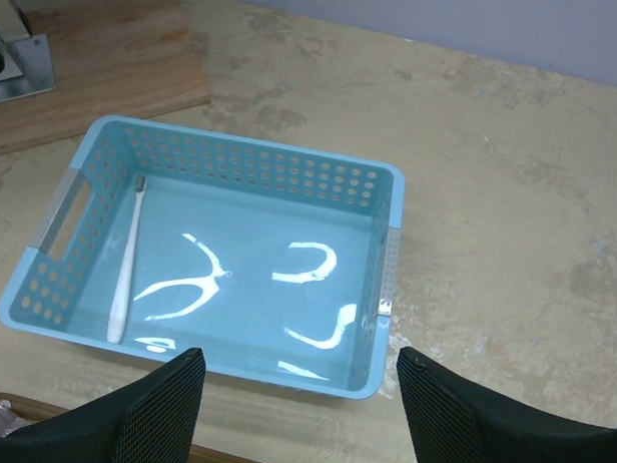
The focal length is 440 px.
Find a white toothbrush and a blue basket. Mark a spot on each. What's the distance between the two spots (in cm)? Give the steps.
White toothbrush: pixel (124, 278), depth ≈ 42.2 cm
Blue basket: pixel (269, 230), depth ≈ 45.4 cm
Gap in the image plane ≈ 14.6 cm
Depth gap = 45.4 - 42.2 = 3.2 cm
Total distance = √(gap in the image plane² + depth gap²) = √(14.6² + 3.2²) = 14.9 cm
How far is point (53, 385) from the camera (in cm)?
38.3
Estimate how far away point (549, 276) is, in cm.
44.7
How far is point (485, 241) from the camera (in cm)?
46.2
